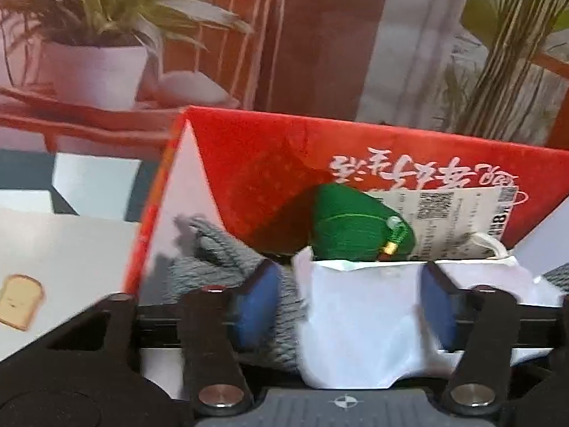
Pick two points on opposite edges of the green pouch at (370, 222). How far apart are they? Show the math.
Real span ≈ 5.6 cm
Edges: (312, 221), (408, 224)
Span in the image = sqrt((408 - 312)^2 + (224 - 221)^2) = 96 px
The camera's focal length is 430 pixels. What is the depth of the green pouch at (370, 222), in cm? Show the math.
Distance = focal length * real span / span in the image = 430 * 5.6 / 96 = 25.1 cm
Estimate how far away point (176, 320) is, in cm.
8.7
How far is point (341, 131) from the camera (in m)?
0.249
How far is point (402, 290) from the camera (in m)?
0.162
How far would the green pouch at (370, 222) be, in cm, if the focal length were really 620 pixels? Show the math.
Distance = focal length * real span / span in the image = 620 * 5.6 / 96 = 36.2 cm
